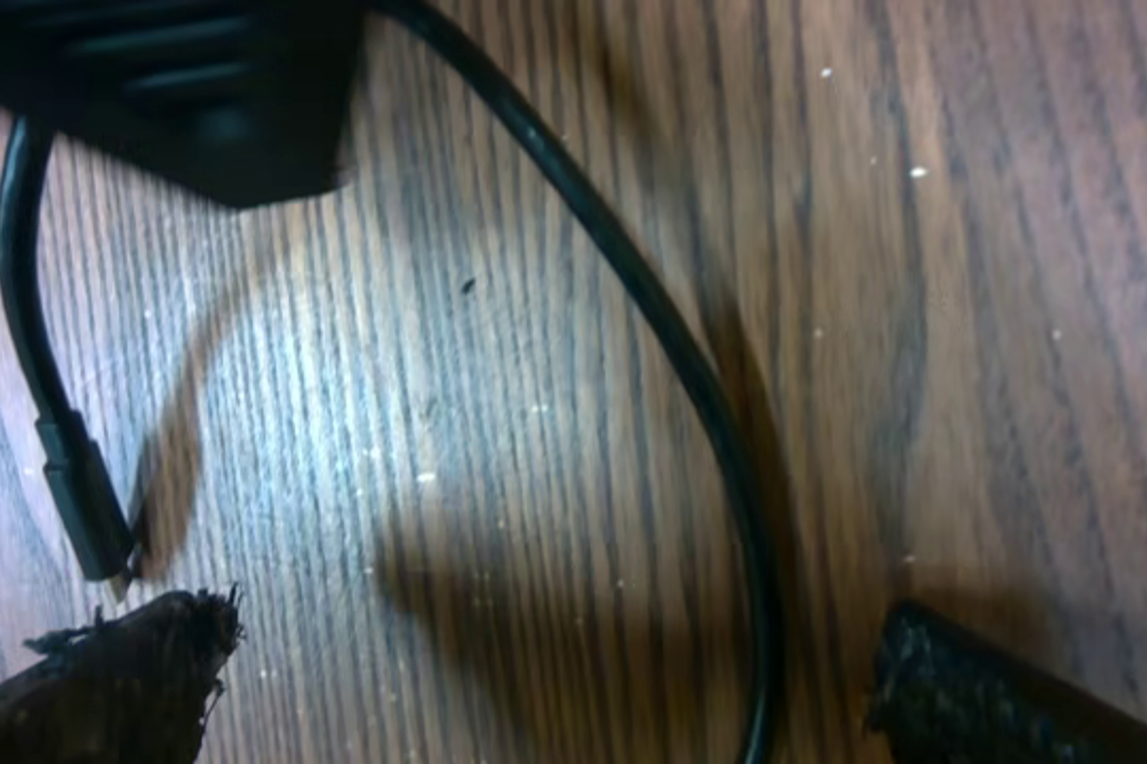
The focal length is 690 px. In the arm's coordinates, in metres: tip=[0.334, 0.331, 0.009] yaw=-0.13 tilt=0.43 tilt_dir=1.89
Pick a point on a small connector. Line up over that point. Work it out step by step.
Small connector: pixel (77, 470)
Going straight down, the gripper lands at: (574, 590)
Offset right in the image ≈ -0.089 m
Offset up in the image ≈ 0.017 m
Image right, in the arm's axes = (cos(yaw), sin(yaw)) = (cos(-0.13), sin(-0.13)) = (0.992, -0.130)
Image up, in the arm's axes = (-sin(yaw), cos(yaw)) = (0.130, 0.992)
Move = offset right × image right + offset up × image up = -0.089 × (0.992, -0.130) + 0.017 × (0.130, 0.992) = (-0.086, 0.028) m
Target = tip + move = (0.334, 0.331) + (-0.086, 0.028) = (0.248, 0.359) m
Distance to move = √((-0.086)² + 0.028²) = 0.090 m
Already lined up (within 0.02 m)? 0.090 ≥ 0.02, so no
